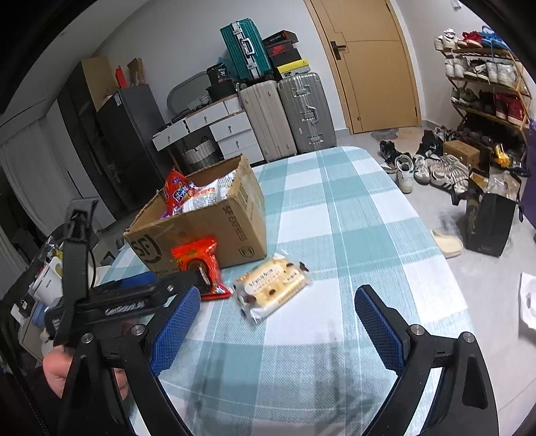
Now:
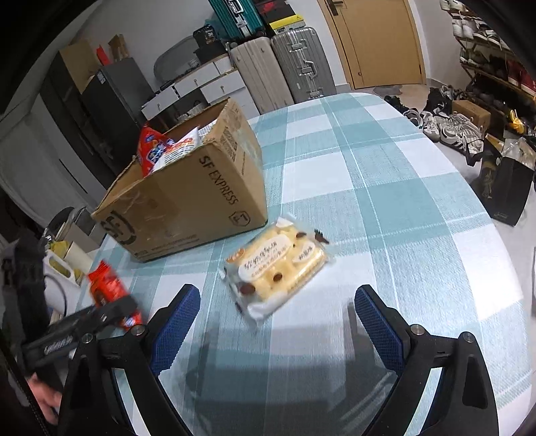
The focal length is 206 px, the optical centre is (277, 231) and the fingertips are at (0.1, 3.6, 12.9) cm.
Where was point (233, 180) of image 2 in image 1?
[244, 224]
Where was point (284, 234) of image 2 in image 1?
[278, 264]
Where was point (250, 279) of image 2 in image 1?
[252, 293]
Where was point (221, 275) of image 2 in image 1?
[230, 291]
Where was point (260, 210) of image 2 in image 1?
[262, 246]
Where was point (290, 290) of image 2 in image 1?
[280, 301]
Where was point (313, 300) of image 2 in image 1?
[296, 309]
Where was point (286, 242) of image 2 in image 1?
[279, 269]
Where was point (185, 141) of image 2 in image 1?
[209, 189]
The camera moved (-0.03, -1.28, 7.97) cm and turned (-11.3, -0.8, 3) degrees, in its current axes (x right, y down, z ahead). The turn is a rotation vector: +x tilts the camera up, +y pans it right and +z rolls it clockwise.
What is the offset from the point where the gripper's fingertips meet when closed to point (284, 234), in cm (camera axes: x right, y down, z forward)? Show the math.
Match in image 1: (278, 264)
Lens distortion: small
With the camera's turn undone = (278, 264) rotated by (11.3, 0.8, -3) degrees = (282, 223)
Shift in y = 223 - 234 = -11 px
Pixels from centre = 223 - 231 = -8 px
Depth = (focal length * move down - pixels from centre * move ahead) / shift = (206 * (-1.28) - (-8) * 7.97) / (-11) = (-263.68 - (-63.76)) / (-11) = -199.92 / (-11) = 18.2 cm
Right of the camera = (x - centre x) * depth / focal length = (284 - 277) * 18.2 / 206 = 0.6 cm
Down from the camera = (y - centre y) * depth / focal length = (234 - 231) * 18.2 / 206 = 0.3 cm
Offset = (right, down, depth) - fingertips = (0.6, 0.3, 18.2) - (0.1, 3.6, 12.9) = (0.5, -3.3, 5.3) cm
Would the fingertips close on that exact spot? no
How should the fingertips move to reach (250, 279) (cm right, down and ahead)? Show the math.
Match in image 1: (252, 293)
Lens distortion: small
With the camera's turn undone = (252, 293) rotated by (11.3, 0.8, -3) degrees = (258, 252)
Shift in y = 252 - 279 = -27 px
Pixels from centre = 252 - 231 = 21 px
Depth = (focal length * move down - pixels from centre * move ahead) / shift = (206 * (-1.28) - 21 * 7.97) / (-27) = (-263.68 - 167.37) / (-27) = -431.05 / (-27) = 16.0 cm
Right of the camera = (x - centre x) * depth / focal length = (250 - 277) * 16.0 / 206 = -2.1 cm
Down from the camera = (y - centre y) * depth / focal length = (279 - 231) * 16.0 / 206 = 3.7 cm
Offset = (right, down, depth) - fingertips = (-2.1, 3.7, 16.0) - (0.1, 3.6, 12.9) = (-2.2, 0.1, 3.1) cm
Would the fingertips close on that exact spot? no
